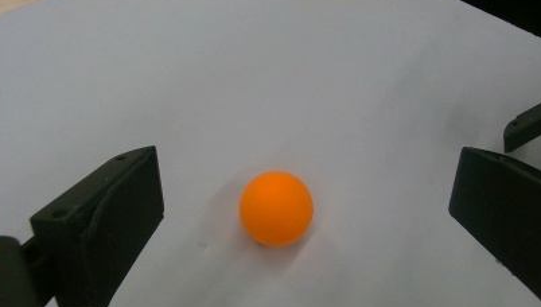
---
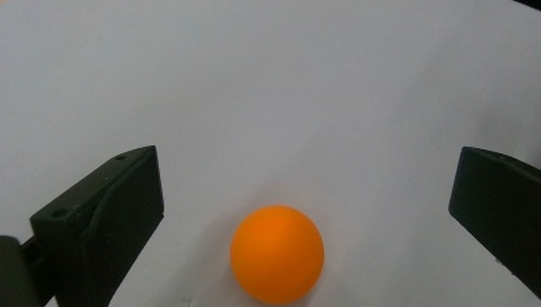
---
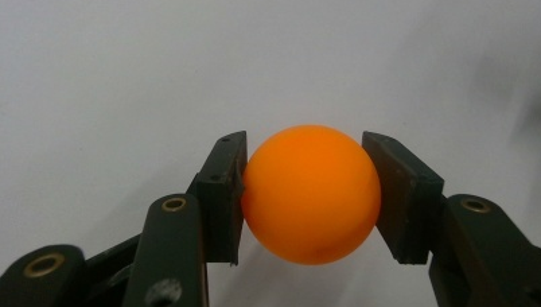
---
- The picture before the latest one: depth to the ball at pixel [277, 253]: 110 mm.
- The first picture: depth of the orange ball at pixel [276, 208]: 144 mm.
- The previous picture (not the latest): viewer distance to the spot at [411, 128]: 194 mm.
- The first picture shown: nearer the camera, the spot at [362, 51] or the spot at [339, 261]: The spot at [339, 261].
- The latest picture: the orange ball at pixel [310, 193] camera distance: 80 mm.
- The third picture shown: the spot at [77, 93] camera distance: 160 mm.
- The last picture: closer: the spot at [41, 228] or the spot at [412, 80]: The spot at [41, 228].
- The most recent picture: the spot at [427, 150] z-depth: 163 mm.
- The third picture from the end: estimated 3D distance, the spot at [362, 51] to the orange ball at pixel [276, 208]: 195 mm.
